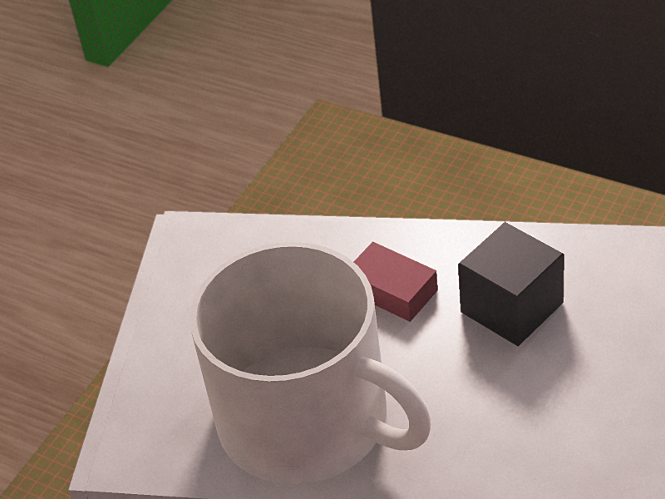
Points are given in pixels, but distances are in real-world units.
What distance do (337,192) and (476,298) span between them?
0.810 meters

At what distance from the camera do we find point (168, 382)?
0.769 m

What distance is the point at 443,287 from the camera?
79.6cm

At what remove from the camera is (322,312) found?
0.748 meters

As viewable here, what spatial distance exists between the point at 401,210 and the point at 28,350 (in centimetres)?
123.0

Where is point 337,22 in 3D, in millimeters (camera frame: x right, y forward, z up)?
(10, 3150, 484)

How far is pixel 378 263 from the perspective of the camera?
31.16 inches

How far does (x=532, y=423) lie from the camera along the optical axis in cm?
72.7

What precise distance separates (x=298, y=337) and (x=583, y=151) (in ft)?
3.428

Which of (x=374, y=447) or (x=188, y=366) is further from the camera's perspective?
(x=188, y=366)

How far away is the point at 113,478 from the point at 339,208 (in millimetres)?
840

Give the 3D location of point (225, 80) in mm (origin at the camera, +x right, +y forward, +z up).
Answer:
(-220, 3052, 349)

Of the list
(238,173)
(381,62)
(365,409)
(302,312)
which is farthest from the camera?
(238,173)

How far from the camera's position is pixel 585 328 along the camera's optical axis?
0.766 m

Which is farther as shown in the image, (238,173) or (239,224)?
(238,173)

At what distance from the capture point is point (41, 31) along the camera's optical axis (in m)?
3.235

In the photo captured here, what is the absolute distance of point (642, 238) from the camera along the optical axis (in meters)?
0.806

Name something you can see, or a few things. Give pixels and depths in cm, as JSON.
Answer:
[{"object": "mug", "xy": [291, 333], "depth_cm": 76.3}]
